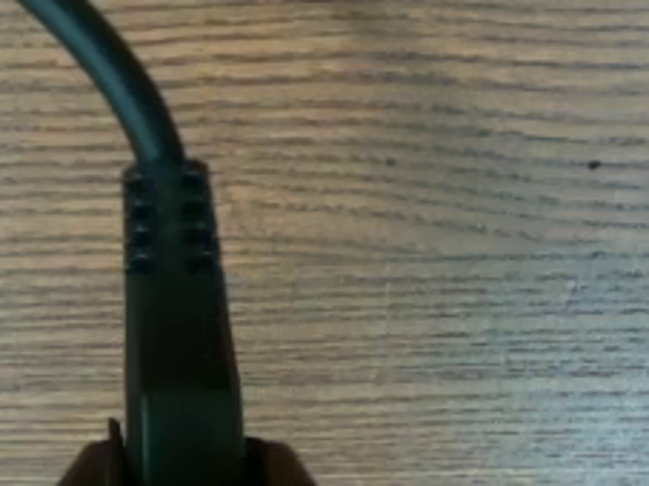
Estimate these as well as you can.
* **the point at (436,67) camera range:** 0.148 metres
* **larger camera distance the point at (290,101) or the point at (204,212):** the point at (290,101)
* **lens-to-point at (413,170) distance:** 0.154 metres
* **measured distance the point at (287,135) to the point at (204,212):** 0.052 metres
* **depth to the point at (458,135):** 0.153 metres
* **the point at (335,484) observed depth:** 0.176 metres
* **camera depth of the point at (287,135):** 0.149 metres
* **the point at (335,484) distance from the point at (290,101):** 0.073 metres
